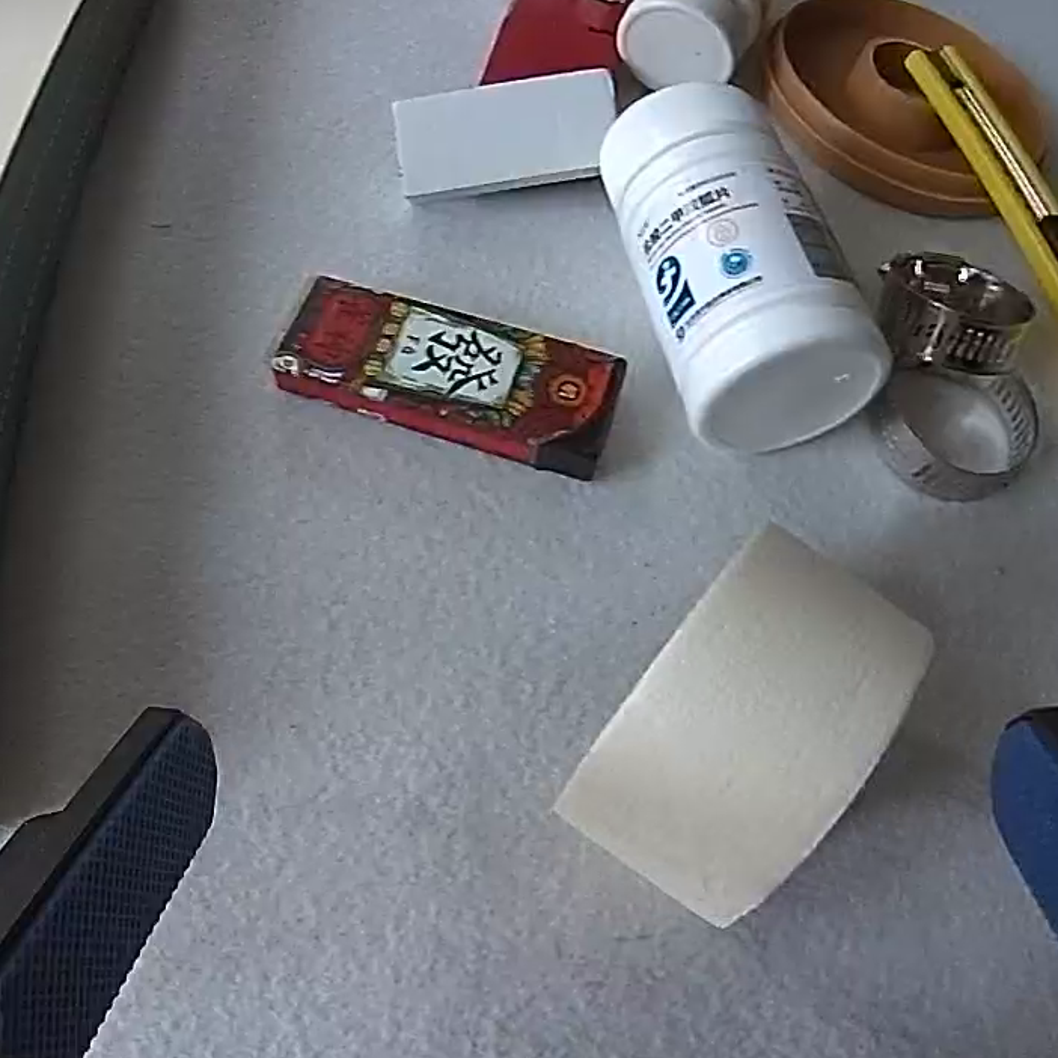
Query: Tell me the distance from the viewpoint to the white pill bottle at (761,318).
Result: The white pill bottle at (761,318) sits about 15.1cm away.
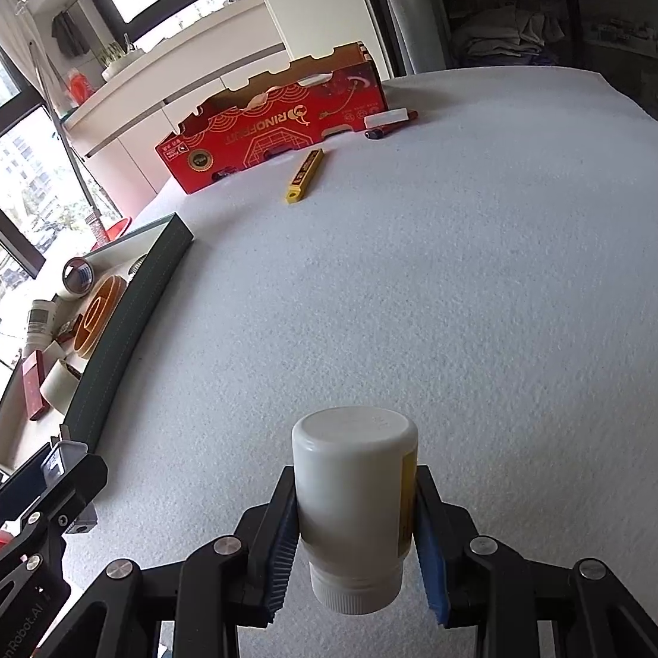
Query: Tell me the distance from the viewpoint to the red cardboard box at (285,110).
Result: The red cardboard box at (285,110) sits about 33.2cm away.
